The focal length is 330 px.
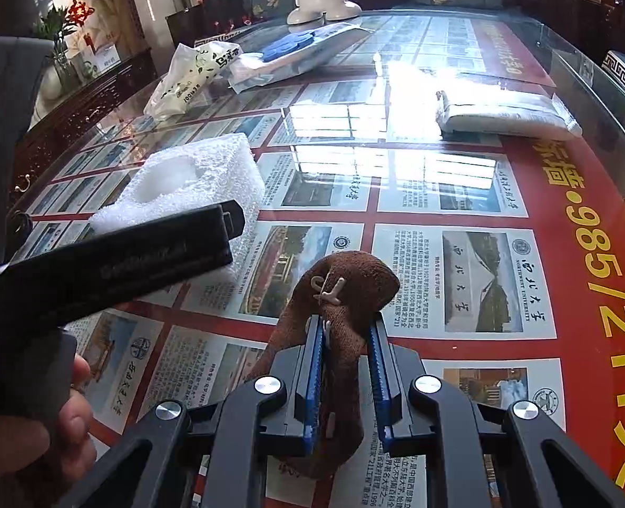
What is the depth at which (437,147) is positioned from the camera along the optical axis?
0.227m

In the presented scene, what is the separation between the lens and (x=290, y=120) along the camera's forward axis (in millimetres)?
302

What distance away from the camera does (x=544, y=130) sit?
0.199m

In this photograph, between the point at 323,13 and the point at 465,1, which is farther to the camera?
the point at 465,1

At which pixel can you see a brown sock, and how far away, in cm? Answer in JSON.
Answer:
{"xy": [344, 306], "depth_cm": 11.1}

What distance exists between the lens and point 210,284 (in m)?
0.184

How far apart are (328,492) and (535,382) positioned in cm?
9.8

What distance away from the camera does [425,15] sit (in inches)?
25.52

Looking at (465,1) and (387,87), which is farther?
(465,1)

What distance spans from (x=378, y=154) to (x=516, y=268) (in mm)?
134

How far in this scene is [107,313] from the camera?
0.186 m

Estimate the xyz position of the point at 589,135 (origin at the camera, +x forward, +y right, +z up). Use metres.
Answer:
(0.207, 0.262, 0.112)

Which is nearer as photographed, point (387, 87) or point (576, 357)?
point (576, 357)

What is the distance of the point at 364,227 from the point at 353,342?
9.7 centimetres

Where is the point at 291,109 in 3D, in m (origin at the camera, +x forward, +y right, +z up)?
(0.320, -0.025, 0.153)

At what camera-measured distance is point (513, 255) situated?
152 millimetres

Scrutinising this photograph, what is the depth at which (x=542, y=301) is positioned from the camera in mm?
131

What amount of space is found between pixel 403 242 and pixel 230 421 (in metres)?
0.137
